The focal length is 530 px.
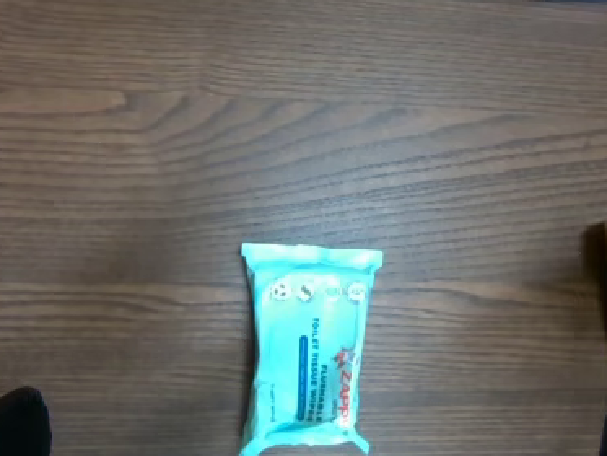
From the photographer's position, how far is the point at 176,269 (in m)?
0.34

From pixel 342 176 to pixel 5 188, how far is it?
0.691 ft

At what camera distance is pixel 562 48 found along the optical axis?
382 millimetres

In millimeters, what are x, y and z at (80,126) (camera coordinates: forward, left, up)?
(336, 140, 64)

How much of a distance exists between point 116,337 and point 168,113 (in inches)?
5.71

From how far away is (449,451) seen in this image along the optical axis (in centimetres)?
34.4

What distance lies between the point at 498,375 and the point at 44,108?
34.3 cm

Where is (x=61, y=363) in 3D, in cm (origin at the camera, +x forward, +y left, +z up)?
(32.2, 14.7, -8.2)

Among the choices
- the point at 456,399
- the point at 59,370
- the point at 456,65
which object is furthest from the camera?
the point at 456,65

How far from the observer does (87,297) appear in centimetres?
32.7

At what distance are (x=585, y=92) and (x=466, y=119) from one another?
9.7 cm

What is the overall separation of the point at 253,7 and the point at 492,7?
173 millimetres

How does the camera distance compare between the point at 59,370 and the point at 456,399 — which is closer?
the point at 59,370

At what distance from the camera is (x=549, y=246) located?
366 millimetres

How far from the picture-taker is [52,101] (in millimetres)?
335

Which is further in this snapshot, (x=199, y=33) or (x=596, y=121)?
(x=596, y=121)

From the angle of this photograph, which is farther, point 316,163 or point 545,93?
point 545,93

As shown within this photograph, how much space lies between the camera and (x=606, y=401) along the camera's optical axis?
361 mm

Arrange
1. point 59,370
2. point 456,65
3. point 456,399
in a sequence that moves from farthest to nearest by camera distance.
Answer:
point 456,65 → point 456,399 → point 59,370

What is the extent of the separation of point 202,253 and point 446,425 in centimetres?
19.6

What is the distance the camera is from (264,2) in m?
0.36

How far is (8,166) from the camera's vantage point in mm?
329

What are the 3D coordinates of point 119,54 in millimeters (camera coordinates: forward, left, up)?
(343, 118, 112)
